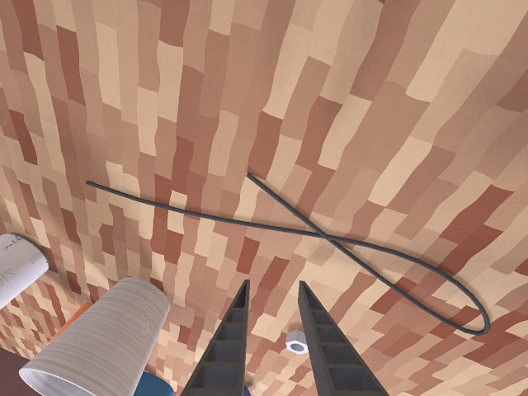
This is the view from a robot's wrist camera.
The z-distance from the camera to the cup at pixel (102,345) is nineteen centimetres.
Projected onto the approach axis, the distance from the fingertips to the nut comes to seven centimetres.
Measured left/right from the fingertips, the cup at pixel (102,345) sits twelve centimetres to the left.
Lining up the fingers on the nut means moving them three centimetres to the right and ten centimetres down.
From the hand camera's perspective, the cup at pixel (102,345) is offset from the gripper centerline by seven centimetres down.
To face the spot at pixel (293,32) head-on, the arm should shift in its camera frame up.
